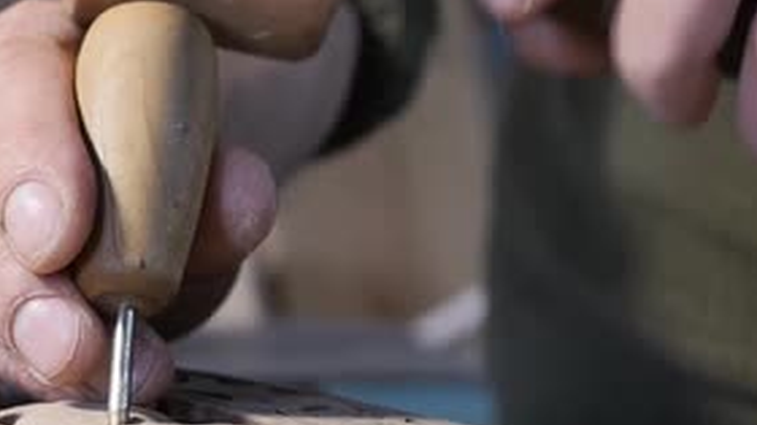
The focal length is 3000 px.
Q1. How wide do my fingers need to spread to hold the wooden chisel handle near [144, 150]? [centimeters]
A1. About 4 centimeters

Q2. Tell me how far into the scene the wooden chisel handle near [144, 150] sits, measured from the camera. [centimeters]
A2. About 93 centimeters

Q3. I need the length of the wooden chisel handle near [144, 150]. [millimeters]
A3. About 95 millimeters

